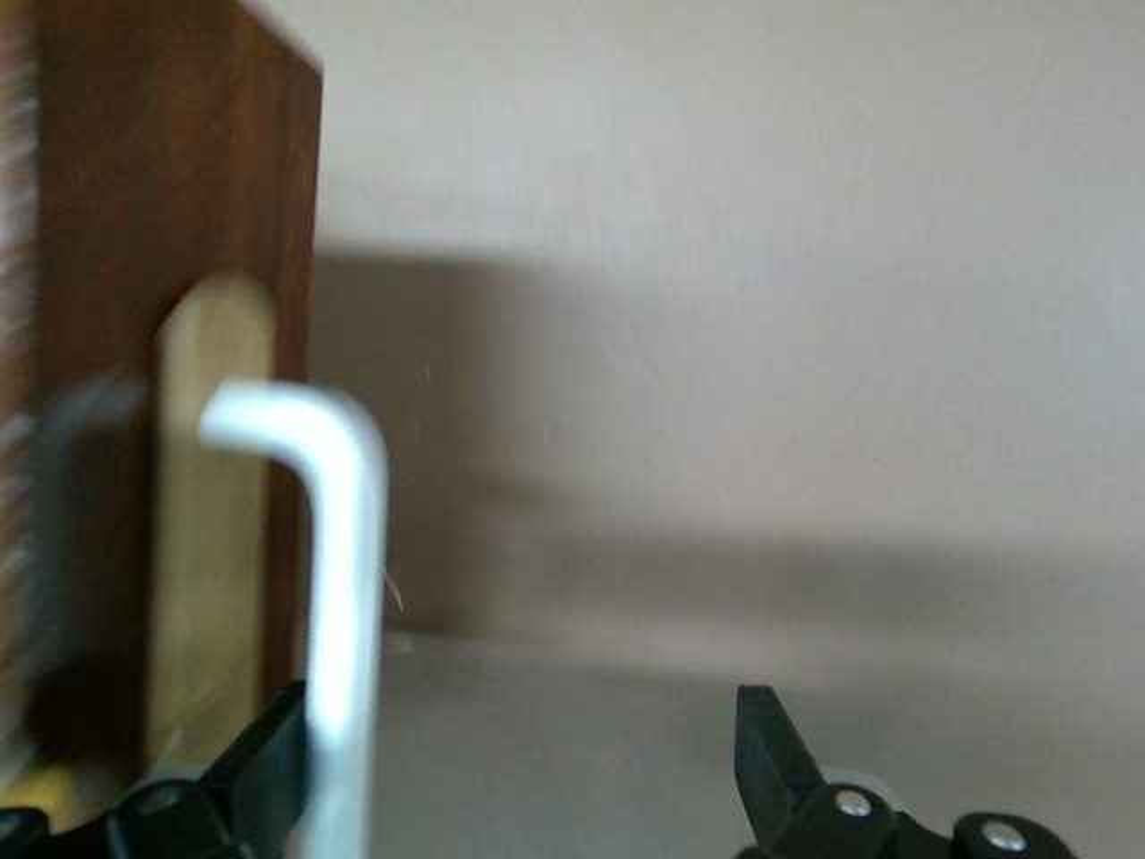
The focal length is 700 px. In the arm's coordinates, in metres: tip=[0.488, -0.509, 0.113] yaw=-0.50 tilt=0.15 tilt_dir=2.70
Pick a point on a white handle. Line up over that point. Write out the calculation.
White handle: at (319, 433)
Spot straight below the gripper: (597, 558)
Offset right in the image ≈ -0.034 m
Offset up in the image ≈ 0.066 m
Image right, in the arm's axes = (cos(yaw), sin(yaw)) = (cos(-0.50), sin(-0.50)) = (0.878, -0.479)
Image up, in the arm's axes = (-sin(yaw), cos(yaw)) = (0.479, 0.878)
Move = offset right × image right + offset up × image up = -0.034 × (0.878, -0.479) + 0.066 × (0.479, 0.878) = (0.002, 0.074) m
Target = tip + move = (0.488, -0.509) + (0.002, 0.074) = (0.490, -0.435) m
Length of the move = √(0.002² + 0.074²) = 0.074 m
Lined up before moving (within 0.02 m)? 0.074 ≥ 0.02, so no
